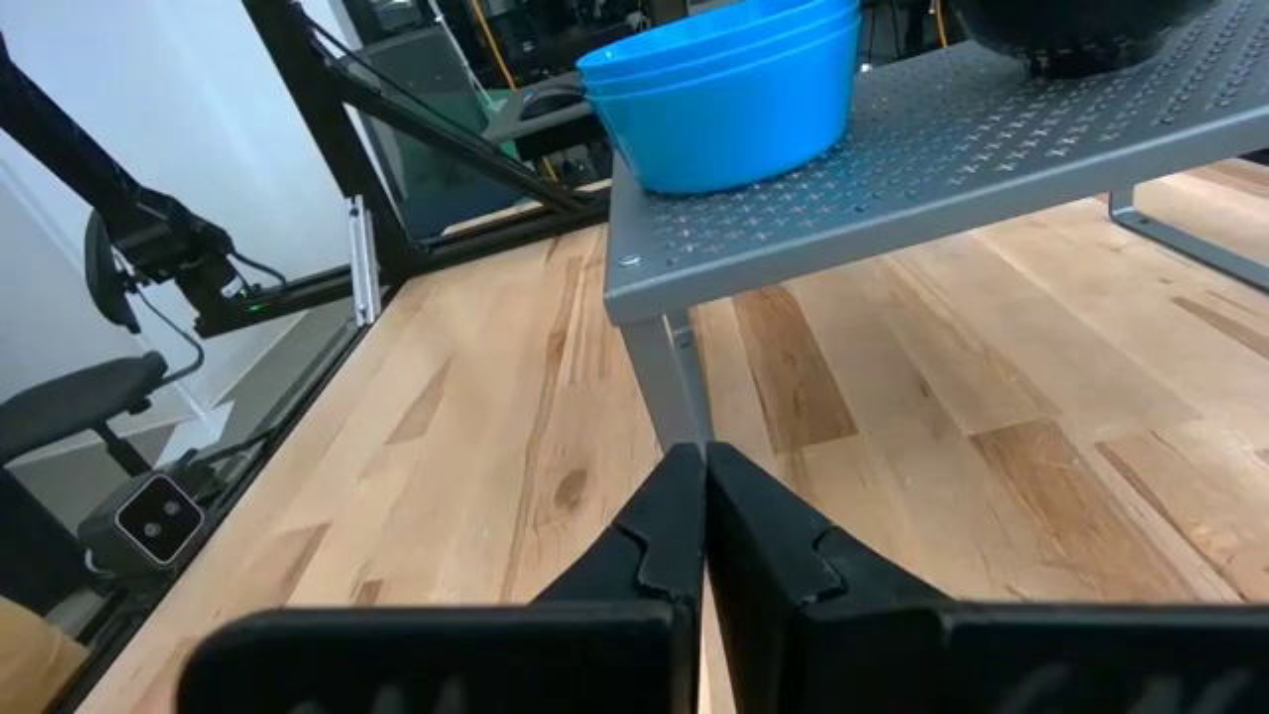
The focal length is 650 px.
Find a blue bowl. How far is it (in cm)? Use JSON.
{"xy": [716, 131], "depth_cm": 24.2}
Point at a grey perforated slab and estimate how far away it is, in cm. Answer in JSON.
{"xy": [980, 145], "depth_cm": 23.1}
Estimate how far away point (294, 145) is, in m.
2.683
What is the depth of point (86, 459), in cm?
206.8
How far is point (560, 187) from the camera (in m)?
0.738
